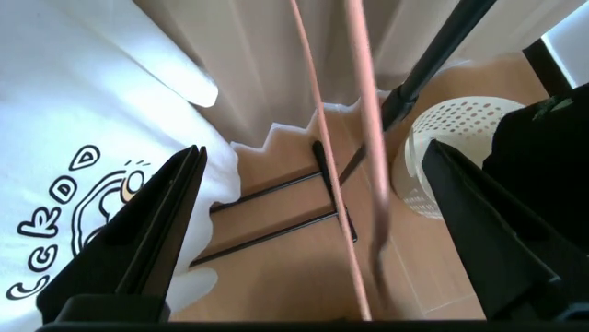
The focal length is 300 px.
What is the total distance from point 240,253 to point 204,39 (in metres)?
0.783

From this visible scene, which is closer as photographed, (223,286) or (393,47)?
(393,47)

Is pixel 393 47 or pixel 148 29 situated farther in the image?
pixel 393 47

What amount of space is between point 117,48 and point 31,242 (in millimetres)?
209

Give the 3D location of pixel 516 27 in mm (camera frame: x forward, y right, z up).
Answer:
(1013, 735, 465)

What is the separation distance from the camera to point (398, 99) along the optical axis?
336 mm

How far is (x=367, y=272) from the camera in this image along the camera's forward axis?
1.064 m

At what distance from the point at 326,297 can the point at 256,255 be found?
0.932 feet

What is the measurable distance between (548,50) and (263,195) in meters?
1.211

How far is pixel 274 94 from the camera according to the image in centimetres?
91.1

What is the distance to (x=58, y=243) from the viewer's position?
314 mm

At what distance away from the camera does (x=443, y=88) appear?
4.025 feet

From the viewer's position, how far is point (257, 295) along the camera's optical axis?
41.30 inches

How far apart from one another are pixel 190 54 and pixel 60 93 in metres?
0.260

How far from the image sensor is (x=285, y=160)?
1.156 meters

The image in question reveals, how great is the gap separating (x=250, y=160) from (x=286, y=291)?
1.628ft

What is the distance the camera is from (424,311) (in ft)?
3.379

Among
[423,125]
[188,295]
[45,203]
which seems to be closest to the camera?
[45,203]

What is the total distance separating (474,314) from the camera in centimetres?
102.6

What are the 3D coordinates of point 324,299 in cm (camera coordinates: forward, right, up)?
(104.2, 9.3, -46.4)

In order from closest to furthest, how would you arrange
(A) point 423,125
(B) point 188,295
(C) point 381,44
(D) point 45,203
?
1. (D) point 45,203
2. (B) point 188,295
3. (C) point 381,44
4. (A) point 423,125

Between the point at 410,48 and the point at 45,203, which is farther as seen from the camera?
the point at 410,48

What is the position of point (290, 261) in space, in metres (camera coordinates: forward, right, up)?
(1.074, -0.026, -0.342)
